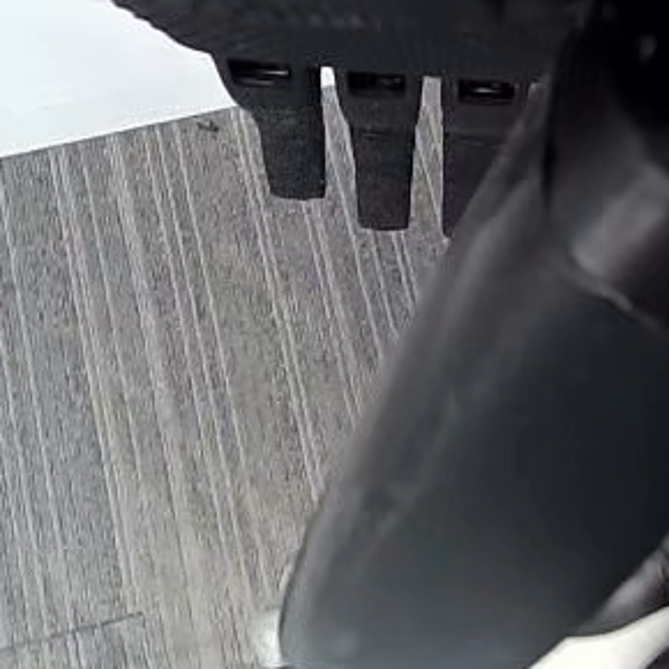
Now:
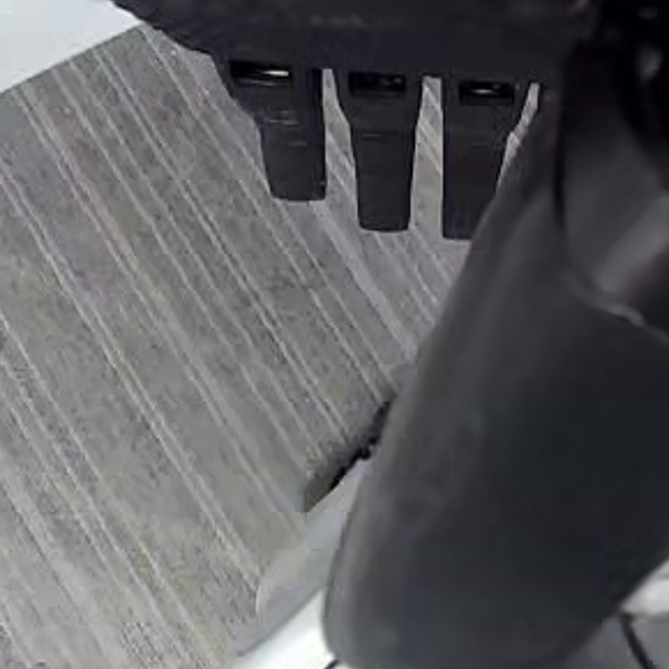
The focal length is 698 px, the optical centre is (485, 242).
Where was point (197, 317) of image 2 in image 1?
[366, 346]
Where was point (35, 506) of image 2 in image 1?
[180, 469]
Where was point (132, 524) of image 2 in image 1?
[253, 516]
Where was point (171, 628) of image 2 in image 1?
[256, 625]
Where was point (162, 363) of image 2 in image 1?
[324, 378]
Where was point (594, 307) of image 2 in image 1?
on the gripper
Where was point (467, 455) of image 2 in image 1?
on the gripper
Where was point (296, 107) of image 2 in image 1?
on the gripper
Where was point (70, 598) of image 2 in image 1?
[182, 563]
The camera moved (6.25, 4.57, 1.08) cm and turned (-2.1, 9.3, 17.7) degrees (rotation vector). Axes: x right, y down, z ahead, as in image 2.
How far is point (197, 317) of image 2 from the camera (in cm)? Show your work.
Same point in image 1: (366, 346)
Lens distortion: small
Without the rotation = (366, 346) rotated by (2.1, -9.3, -17.7) degrees = (283, 374)
Parallax in x = 283 - 197 = 86 px
Pixels from centre = 283 - 485 = -202 px
Depth = (focal length · move right - pixels from centre · move ahead) / parallax = (698 · 6.25 - (-202) · 1.08) / 86 = (4362.5 - (-218.16)) / 86 = 4580.66 / 86 = 53.3 cm
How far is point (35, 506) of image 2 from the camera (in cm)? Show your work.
Same point in image 1: (180, 469)
Lens distortion: small
Without the rotation = (180, 469) rotated by (2.1, -9.3, -17.7) degrees = (130, 563)
Parallax in x = 130 - 35 = 95 px
Pixels from centre = 130 - 485 = -355 px
Depth = (focal length · move right - pixels from centre · move ahead) / parallax = (698 · 6.25 - (-355) · 1.08) / 95 = (4362.5 - (-383.4)) / 95 = 4745.9 / 95 = 50.0 cm
